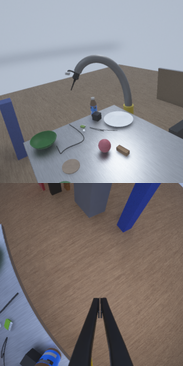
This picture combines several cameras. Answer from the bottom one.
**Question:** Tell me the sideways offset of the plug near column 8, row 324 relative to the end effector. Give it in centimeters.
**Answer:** 30.2 centimeters to the left

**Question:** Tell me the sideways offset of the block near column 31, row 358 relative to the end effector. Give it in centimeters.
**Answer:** 19.8 centimeters to the left

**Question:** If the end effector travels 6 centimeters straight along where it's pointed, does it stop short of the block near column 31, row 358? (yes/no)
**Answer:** no

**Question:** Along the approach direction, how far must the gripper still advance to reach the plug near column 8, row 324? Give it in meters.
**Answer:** about 0.088 meters

